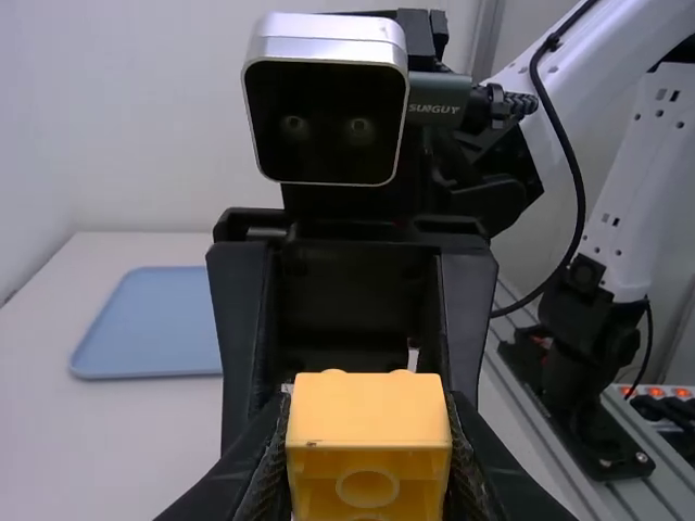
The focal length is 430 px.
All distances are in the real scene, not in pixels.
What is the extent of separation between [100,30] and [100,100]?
112mm

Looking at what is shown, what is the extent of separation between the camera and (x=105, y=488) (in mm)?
381

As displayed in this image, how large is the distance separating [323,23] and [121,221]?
2.887ft

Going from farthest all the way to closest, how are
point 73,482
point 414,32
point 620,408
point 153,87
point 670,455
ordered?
point 153,87, point 620,408, point 670,455, point 73,482, point 414,32

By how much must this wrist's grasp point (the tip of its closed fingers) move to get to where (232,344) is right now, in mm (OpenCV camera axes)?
(-34, -13, 21)

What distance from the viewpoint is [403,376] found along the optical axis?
3.60 inches

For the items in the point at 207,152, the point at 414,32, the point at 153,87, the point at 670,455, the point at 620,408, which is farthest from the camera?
the point at 207,152

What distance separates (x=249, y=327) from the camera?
12.0cm

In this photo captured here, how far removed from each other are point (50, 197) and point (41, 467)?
0.56m

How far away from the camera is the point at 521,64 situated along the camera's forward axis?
274mm

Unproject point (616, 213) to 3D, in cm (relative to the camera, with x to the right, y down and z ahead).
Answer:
(23.3, -4.6, 37.8)

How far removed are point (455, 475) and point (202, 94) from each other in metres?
0.84

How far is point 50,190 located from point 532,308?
879mm

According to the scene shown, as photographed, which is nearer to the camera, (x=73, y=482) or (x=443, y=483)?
(x=443, y=483)

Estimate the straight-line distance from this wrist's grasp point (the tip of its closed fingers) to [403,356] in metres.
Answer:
0.07

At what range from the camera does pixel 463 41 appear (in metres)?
0.81

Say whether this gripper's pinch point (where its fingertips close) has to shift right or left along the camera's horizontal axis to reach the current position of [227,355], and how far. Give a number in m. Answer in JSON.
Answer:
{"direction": "left", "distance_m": 0.035}

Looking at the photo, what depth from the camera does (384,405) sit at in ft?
0.28

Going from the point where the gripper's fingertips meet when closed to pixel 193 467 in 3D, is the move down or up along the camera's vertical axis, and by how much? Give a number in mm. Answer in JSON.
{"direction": "down", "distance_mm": 162}

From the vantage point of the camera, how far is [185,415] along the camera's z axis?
18.26 inches

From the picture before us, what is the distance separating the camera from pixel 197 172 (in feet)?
2.73

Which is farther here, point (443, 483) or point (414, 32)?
point (414, 32)

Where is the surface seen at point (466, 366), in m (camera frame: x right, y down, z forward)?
(0.030, 0.028, 0.118)

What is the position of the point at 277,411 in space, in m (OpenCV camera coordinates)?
(-0.016, 0.029, 0.083)

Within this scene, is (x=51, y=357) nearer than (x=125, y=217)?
Yes

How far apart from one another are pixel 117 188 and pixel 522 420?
80.9cm

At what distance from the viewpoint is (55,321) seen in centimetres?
58.6
